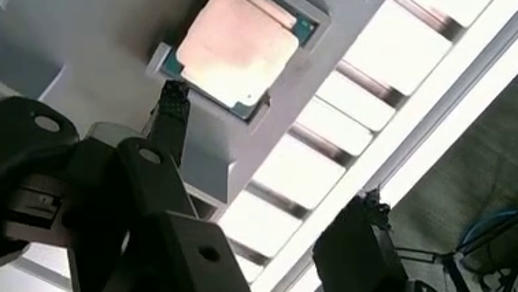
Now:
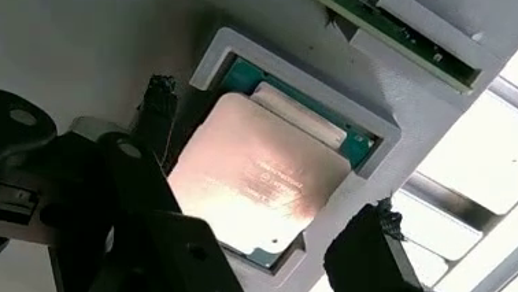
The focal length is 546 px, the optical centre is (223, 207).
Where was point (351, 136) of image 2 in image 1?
[299, 21]
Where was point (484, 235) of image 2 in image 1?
[396, 111]
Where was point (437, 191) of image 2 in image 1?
[363, 79]
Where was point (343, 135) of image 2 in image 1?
[294, 20]
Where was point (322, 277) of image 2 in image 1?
[284, 141]
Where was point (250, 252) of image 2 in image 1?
[232, 106]
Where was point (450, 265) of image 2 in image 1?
[373, 135]
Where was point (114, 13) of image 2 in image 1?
out of view
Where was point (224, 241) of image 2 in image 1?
[215, 97]
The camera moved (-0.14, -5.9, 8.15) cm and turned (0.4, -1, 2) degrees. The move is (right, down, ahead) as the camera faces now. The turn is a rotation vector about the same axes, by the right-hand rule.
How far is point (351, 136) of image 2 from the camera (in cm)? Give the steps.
Match in image 1: (299, 21)
Lens distortion: small
With the camera's turn undone = (299, 21) rotated by (-0.4, 1, -2) degrees = (302, 22)
Parallax in y = 22 - 136 = -114 px
Pixels from centre = 22 - 207 = -185 px
Depth = (focal length * move down - pixels from centre * move ahead) / parallax = (546 * (-5.9) - (-185) * 8.15) / (-114) = (-3221.4 - (-1507.75)) / (-114) = -1713.65 / (-114) = 15.0 cm
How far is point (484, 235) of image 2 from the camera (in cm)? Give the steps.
Match in image 1: (396, 111)
Lens distortion: small
With the camera's turn undone = (396, 111) rotated by (-0.4, 1, -2) degrees = (403, 108)
Parallax in y = 108 - 235 = -127 px
Pixels from centre = 108 - 207 = -99 px
Depth = (focal length * move down - pixels from centre * move ahead) / parallax = (546 * (-5.9) - (-99) * 8.15) / (-127) = (-3221.4 - (-806.85)) / (-127) = -2414.55 / (-127) = 19.0 cm
